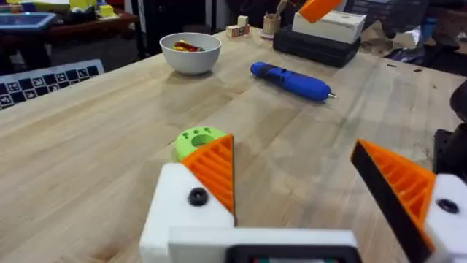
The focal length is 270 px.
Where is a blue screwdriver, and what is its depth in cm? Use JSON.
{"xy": [300, 84], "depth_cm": 58.8}
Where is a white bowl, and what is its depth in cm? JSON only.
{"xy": [188, 62], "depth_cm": 61.4}
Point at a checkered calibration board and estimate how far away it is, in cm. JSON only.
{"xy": [25, 85], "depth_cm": 128.8}
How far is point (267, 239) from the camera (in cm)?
10.2
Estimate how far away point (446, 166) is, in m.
0.418
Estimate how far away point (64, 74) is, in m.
1.378
